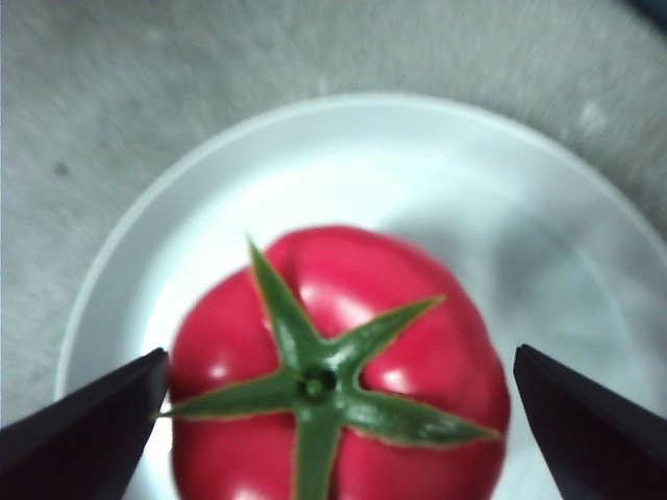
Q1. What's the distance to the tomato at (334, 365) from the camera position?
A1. Its depth is about 8.6 cm.

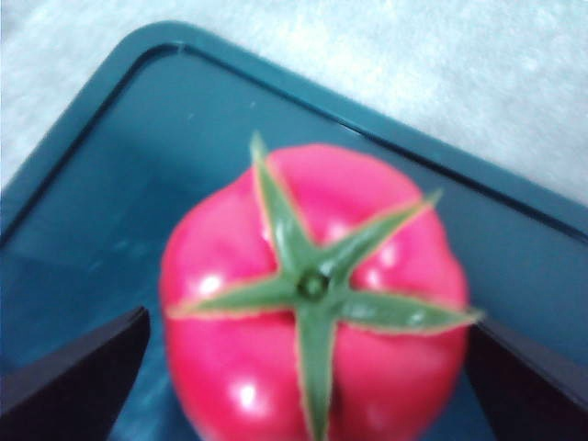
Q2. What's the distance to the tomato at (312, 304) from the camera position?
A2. Its depth is about 8.0 cm.

